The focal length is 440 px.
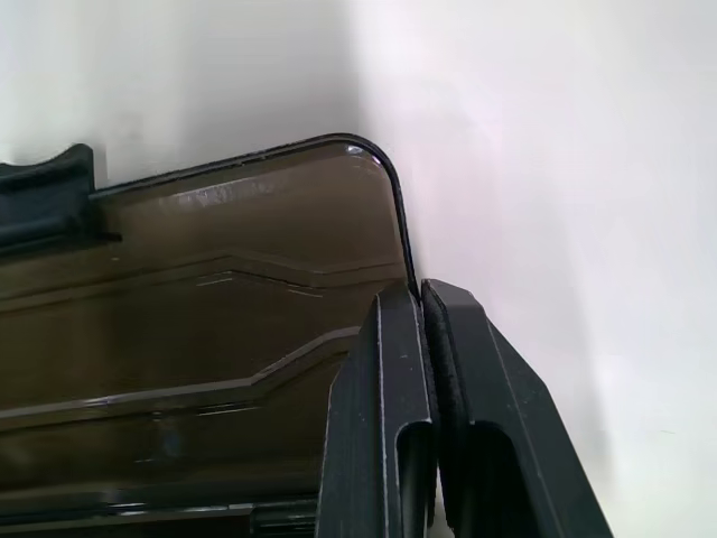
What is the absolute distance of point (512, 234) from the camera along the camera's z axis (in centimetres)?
10.8

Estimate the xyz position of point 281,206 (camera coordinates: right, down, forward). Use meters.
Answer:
(-0.017, -0.015, 0.107)

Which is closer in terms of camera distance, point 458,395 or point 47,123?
point 458,395

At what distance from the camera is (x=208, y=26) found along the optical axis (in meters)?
0.125

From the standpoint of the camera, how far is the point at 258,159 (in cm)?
11.1

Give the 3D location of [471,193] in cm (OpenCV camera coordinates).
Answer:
(2.9, -1.8, 10.9)

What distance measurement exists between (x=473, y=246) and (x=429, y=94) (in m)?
0.041

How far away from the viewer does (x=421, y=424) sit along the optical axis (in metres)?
0.059

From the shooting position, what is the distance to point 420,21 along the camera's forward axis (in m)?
0.116

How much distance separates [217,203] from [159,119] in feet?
0.116

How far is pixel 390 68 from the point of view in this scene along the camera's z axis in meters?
0.115

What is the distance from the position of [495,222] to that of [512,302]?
20 millimetres

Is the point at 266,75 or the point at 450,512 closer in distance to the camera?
the point at 450,512

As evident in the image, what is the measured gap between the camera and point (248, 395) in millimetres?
105

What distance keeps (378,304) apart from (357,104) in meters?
0.059

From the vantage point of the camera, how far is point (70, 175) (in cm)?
11.2

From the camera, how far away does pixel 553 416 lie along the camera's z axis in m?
0.060

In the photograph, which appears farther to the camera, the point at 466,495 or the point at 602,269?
the point at 602,269

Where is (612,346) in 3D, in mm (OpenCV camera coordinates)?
(61, 18, 103)

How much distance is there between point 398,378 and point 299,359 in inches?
1.72

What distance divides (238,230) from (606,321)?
0.299ft
